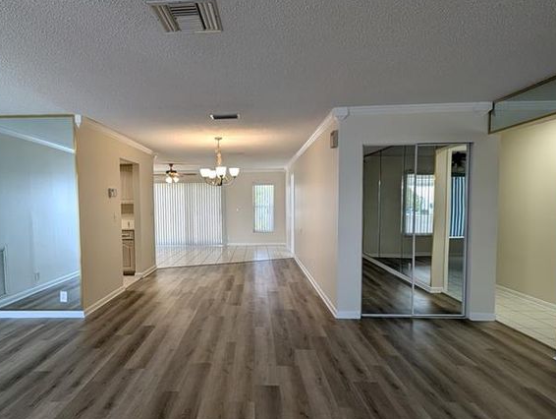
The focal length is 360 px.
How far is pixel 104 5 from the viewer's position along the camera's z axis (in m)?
2.07

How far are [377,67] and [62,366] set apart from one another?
409cm

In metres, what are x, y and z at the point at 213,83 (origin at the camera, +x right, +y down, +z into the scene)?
(-0.67, -1.22, 3.50)

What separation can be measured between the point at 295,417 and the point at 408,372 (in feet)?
4.42

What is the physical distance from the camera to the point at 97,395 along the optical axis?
267cm

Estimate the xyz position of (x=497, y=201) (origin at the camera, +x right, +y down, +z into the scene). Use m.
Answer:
(2.74, -0.08, 4.98)

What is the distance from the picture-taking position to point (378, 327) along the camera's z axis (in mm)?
4631

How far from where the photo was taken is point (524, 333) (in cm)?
452

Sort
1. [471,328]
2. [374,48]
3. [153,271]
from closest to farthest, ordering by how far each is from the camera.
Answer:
[374,48] → [471,328] → [153,271]

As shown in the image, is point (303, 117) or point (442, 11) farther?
point (303, 117)

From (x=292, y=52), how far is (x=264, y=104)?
1504 millimetres

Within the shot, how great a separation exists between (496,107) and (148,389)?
5030 mm

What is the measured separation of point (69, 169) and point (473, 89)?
17.0ft

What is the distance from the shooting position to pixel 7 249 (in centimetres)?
491

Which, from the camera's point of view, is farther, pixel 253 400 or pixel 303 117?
pixel 303 117

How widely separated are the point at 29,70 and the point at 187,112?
188 cm

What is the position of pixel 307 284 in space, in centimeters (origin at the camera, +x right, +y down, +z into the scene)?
(50, 148, 695)

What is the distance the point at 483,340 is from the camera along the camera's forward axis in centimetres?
426

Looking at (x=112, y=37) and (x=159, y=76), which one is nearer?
(x=112, y=37)

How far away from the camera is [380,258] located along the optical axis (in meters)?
6.31

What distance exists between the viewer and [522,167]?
585 cm

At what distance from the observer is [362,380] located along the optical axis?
3.17 meters

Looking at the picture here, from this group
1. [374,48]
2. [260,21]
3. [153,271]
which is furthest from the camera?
[153,271]
